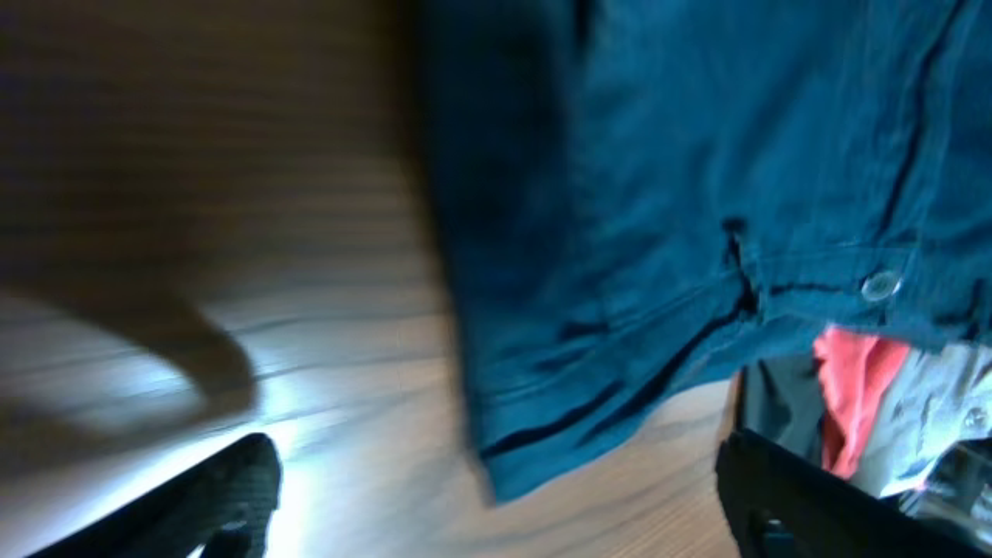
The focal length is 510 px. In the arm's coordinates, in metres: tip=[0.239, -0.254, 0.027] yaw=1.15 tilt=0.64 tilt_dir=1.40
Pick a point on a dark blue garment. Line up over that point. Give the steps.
Dark blue garment: at (710, 168)
Spot straight below the gripper: (410, 380)
Offset right in the picture ≈ 0.101 m
Offset up in the picture ≈ 0.048 m
Picture right, in the arm's axes = (cos(yaw), sin(yaw)) = (cos(1.15), sin(1.15)) = (0.408, 0.913)
Picture up, in the arm's axes = (-sin(yaw), cos(yaw)) = (-0.913, 0.408)
Move = offset right * picture right + offset up * picture up = 0.101 * (0.408, 0.913) + 0.048 * (-0.913, 0.408) = (-0.003, 0.112) m
Target = tip + move = (0.239, -0.254) + (-0.003, 0.112) = (0.236, -0.142) m
Length of the move = sqrt((-0.003)^2 + 0.112^2) = 0.112 m
Already lined up (within 0.02 m)? 0.112 >= 0.02, so no
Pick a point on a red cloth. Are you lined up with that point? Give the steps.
Red cloth: at (862, 358)
Spot straight below the gripper: (410, 380)
Offset right in the picture ≈ 0.249 m
Offset up in the picture ≈ -0.056 m (measured parallel to the ground, though from here the point appears above the landing spot)
Picture right, in the arm's axes = (cos(yaw), sin(yaw)) = (cos(1.15), sin(1.15)) = (0.408, 0.913)
Picture up, in the arm's axes = (-sin(yaw), cos(yaw)) = (-0.913, 0.408)
Move = offset right * picture right + offset up * picture up = 0.249 * (0.408, 0.913) + (-0.056) * (-0.913, 0.408) = (0.153, 0.204) m
Target = tip + move = (0.239, -0.254) + (0.153, 0.204) = (0.392, -0.050) m
Length of the move = sqrt(0.153^2 + 0.204^2) = 0.255 m
Lined up (within 0.02 m)? 0.255 >= 0.02, so no
